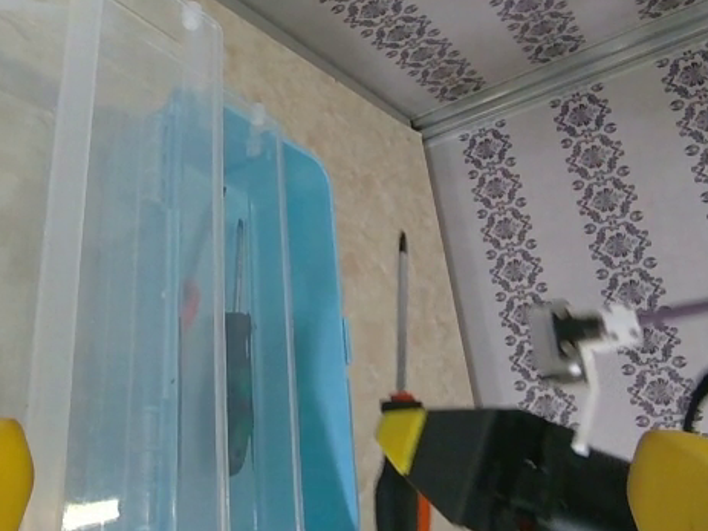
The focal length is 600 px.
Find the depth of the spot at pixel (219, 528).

Looks like 23cm.

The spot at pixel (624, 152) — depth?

77cm from the camera.

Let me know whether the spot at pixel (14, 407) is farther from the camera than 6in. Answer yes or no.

yes

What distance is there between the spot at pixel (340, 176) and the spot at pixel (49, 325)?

I get 45cm.

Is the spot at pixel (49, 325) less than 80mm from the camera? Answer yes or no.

no

